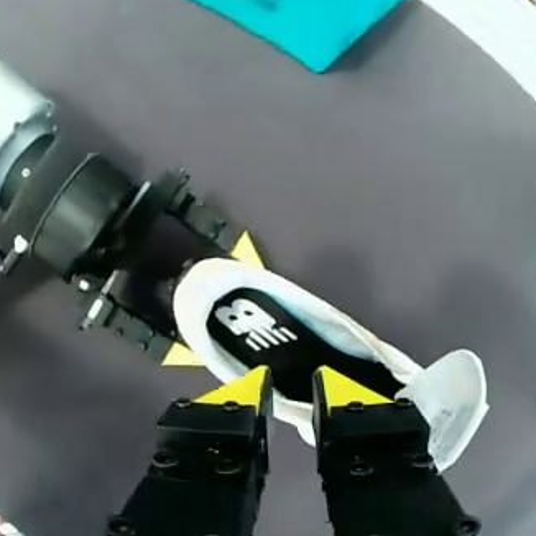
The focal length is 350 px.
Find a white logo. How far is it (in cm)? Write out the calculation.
Location: (244, 318)
Endpoints: (227, 306), (278, 344)
Span in the image = √((278 − 227)² + (344 − 306)²) = 64 px
Actual span ≈ 4.9 cm
Depth = focal length × actual span / span in the image = 350 × 4.9 / 64 = 26.8 cm
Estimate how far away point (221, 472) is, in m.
0.07
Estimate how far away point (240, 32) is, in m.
0.37
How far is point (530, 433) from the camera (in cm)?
34.7
